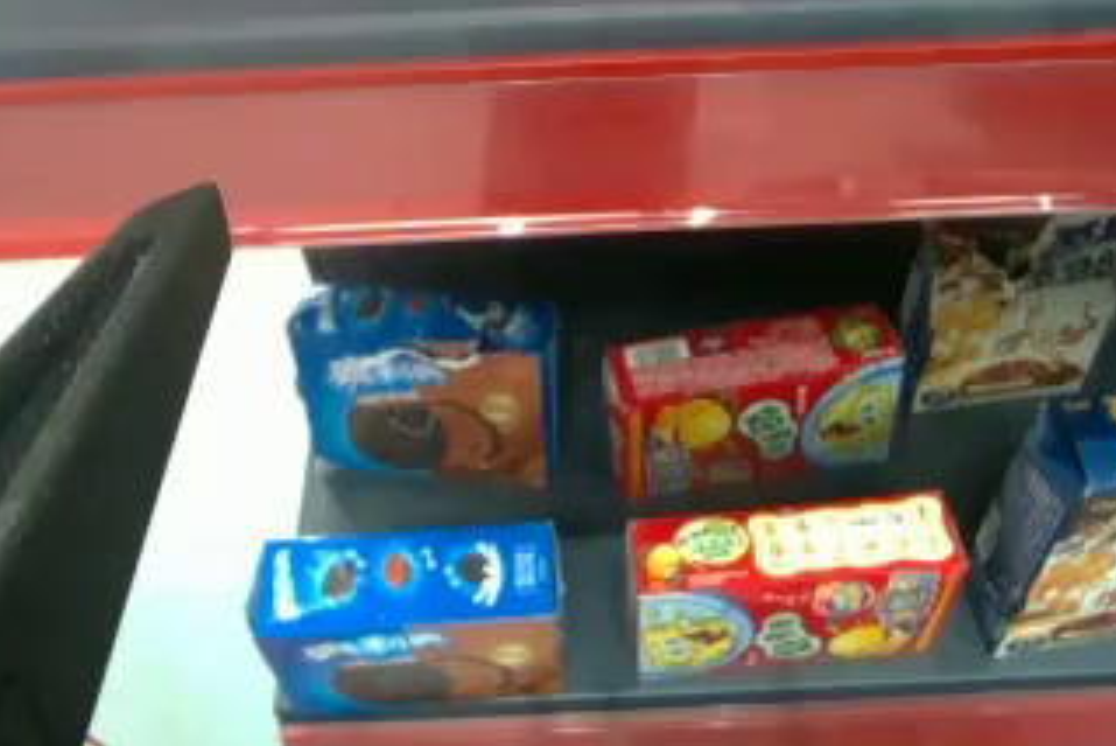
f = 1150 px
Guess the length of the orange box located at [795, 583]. About 0.144 m.
